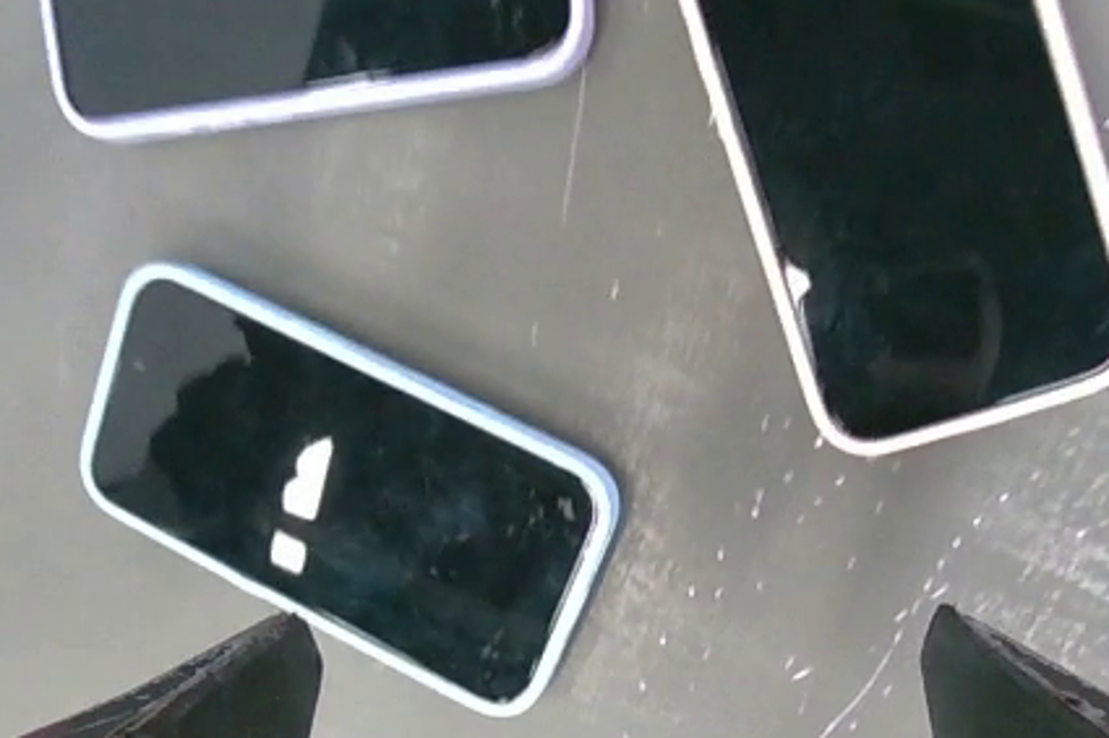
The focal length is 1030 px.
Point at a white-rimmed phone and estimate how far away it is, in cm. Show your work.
Location: (870, 3)
Opposite edges: (735, 169), (1078, 70)
Size in pixels = √((1078 − 735)² + (169 − 70)²) = 357 px
Real size ≈ 7.6 cm
Distance = focal length × real size ÷ size in pixels = 1030 × 7.6 ÷ 357 = 21.9 cm
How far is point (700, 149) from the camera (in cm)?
25.0
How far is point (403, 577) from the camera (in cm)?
27.6
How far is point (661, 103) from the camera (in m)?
0.25
